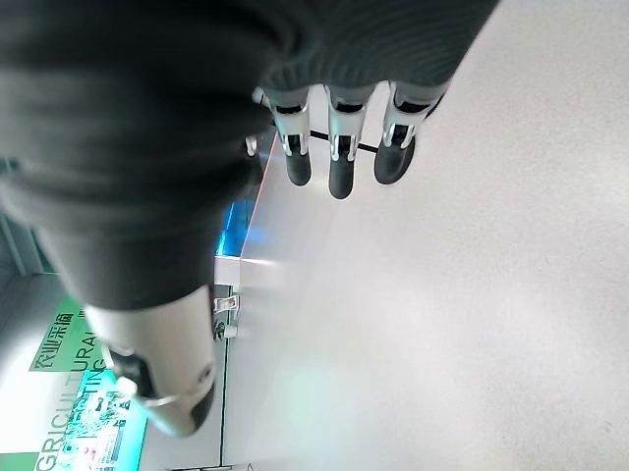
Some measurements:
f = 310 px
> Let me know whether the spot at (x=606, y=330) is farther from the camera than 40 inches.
nope
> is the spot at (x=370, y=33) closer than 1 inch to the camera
nope
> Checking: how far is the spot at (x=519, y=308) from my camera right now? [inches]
25.0
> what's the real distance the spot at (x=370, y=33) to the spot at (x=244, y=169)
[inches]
1.6
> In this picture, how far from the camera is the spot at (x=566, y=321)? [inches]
21.8
